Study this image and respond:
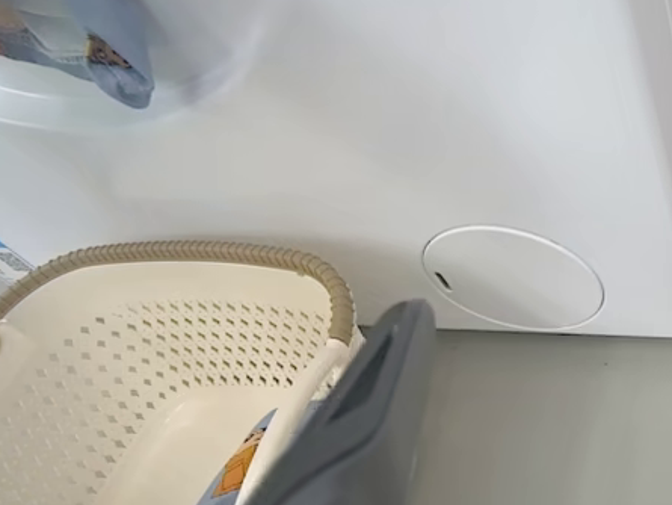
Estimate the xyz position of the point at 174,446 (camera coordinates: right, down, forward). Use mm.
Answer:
(-116, 145, 628)

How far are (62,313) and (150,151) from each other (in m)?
0.18

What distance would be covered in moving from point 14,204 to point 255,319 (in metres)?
0.19

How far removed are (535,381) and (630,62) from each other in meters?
0.27

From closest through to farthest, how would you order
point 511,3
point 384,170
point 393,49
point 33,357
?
point 511,3
point 393,49
point 384,170
point 33,357

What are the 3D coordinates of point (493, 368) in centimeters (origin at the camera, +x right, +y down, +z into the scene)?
(10.5, 7.9, 50.3)

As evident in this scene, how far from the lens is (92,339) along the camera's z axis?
1.994 feet

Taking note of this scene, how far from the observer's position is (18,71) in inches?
18.94

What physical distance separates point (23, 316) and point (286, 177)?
243mm

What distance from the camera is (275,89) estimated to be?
37.2 centimetres

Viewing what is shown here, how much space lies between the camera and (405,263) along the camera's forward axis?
46.6 centimetres

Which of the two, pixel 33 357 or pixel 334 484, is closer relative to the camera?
pixel 334 484

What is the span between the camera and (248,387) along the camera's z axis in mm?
617

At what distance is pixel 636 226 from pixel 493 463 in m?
0.19

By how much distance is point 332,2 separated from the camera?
0.31 meters

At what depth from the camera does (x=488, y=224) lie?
15.60 inches

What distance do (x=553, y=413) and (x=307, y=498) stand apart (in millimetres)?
416

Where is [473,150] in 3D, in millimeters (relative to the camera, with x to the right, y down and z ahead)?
(64, -49, 350)

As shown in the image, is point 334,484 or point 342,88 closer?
point 334,484

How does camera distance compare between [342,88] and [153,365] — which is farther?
[153,365]

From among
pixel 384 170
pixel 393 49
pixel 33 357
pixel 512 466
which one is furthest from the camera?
pixel 33 357

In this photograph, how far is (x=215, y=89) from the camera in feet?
1.29

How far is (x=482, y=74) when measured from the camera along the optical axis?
30.6cm
